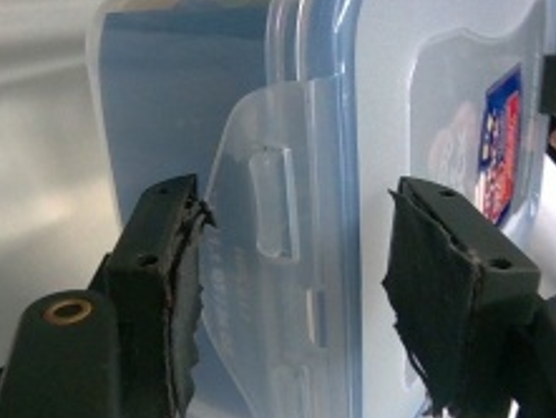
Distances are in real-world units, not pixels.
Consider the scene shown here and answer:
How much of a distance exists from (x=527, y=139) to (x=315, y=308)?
0.563ft

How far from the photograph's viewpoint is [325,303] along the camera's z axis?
10.1 cm

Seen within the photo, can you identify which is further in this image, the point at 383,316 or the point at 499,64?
the point at 499,64

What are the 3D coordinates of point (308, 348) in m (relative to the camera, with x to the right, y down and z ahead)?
(0.006, 0.028, 0.109)

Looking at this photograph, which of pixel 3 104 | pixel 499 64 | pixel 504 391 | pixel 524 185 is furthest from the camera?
pixel 524 185

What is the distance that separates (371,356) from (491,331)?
4.3cm

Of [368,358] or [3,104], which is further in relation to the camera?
[3,104]

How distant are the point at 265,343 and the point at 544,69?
17.3 centimetres

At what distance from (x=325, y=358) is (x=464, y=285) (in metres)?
0.039

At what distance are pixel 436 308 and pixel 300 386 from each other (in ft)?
0.141

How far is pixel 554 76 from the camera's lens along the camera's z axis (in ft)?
0.717

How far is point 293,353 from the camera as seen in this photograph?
0.112 metres

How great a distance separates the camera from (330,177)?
0.305 ft

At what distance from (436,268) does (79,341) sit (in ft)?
0.174

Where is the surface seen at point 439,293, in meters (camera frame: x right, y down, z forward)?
(0.024, 0.013, 0.084)

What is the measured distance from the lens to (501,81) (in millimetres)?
201

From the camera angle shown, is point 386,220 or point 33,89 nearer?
point 386,220

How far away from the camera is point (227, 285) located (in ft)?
0.397

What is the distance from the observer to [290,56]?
0.089 m

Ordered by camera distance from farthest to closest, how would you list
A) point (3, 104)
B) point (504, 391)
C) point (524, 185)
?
point (524, 185), point (3, 104), point (504, 391)

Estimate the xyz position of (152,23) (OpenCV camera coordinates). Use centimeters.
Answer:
(-2.6, -3.8, 11.0)

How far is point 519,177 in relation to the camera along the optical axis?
239mm

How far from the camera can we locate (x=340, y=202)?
0.311ft
